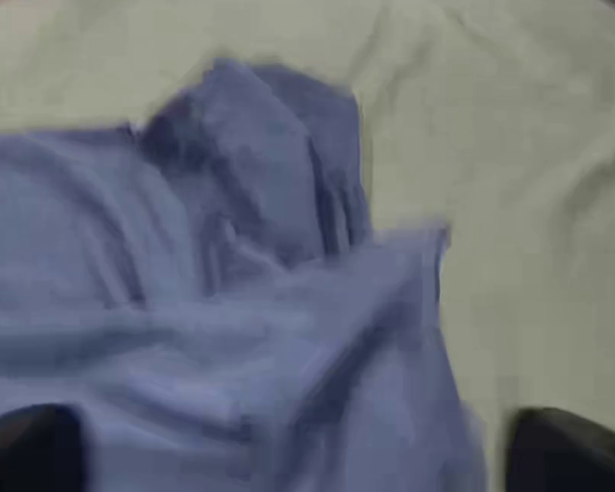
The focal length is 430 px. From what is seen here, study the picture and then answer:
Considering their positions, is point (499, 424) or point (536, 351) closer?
point (499, 424)

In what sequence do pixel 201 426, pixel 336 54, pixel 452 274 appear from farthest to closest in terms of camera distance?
pixel 336 54, pixel 452 274, pixel 201 426

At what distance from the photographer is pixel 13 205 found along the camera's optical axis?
279 mm

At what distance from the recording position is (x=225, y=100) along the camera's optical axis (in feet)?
0.982

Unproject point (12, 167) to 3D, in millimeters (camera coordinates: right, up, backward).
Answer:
(-246, 61, -304)

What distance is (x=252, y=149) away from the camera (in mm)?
273

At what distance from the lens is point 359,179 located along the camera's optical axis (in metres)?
0.290

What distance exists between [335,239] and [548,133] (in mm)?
228

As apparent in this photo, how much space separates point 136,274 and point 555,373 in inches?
9.34

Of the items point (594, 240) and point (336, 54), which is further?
point (336, 54)

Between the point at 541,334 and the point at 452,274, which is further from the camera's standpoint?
the point at 452,274

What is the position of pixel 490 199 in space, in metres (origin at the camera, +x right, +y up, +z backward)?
(0.127, 0.030, -0.283)

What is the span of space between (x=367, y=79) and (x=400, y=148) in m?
0.112

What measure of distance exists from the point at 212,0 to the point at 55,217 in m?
0.468

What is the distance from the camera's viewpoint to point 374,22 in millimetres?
494

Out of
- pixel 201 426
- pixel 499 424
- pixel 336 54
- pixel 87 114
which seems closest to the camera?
pixel 201 426

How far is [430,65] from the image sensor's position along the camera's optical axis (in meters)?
0.413

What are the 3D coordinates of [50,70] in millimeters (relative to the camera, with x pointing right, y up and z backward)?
(-317, 210, -442)

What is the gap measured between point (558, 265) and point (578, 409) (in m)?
0.094

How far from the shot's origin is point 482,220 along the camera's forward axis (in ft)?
0.888

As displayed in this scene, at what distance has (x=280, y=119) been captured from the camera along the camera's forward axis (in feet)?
0.937

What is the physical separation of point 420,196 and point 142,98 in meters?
0.275

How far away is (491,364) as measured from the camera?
207 millimetres
